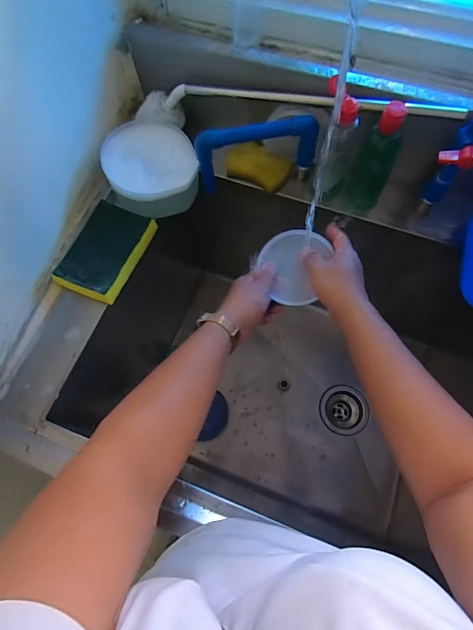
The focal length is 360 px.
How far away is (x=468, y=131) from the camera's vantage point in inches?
17.22

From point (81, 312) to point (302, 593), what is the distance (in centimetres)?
45.2

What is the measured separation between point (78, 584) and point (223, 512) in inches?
10.92

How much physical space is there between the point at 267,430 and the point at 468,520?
59.1cm

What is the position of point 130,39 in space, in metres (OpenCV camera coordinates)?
(-0.162, -0.422, 0.550)

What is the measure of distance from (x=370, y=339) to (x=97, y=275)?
381 millimetres

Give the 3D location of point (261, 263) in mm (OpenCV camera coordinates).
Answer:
(36, -75, 517)

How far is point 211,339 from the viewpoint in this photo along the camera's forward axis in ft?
1.35

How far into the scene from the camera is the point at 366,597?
202 mm

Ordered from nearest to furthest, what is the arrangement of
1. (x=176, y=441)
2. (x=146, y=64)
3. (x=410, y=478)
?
(x=176, y=441), (x=410, y=478), (x=146, y=64)

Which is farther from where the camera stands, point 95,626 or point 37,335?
point 37,335

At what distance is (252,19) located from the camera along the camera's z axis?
1.697ft

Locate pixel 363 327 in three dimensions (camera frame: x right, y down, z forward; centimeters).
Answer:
(14.4, 1.4, 40.7)

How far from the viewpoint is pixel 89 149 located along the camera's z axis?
0.58 m

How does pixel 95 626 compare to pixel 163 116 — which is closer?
pixel 95 626

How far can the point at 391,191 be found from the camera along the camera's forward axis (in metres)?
0.66

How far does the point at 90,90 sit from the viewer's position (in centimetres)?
55.2

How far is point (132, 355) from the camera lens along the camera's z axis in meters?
0.80

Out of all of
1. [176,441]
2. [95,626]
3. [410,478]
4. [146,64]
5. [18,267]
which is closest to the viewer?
[95,626]

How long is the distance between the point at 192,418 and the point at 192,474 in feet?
1.69

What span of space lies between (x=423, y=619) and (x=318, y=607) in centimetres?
5.7

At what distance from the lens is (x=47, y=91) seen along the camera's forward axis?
49.0 centimetres
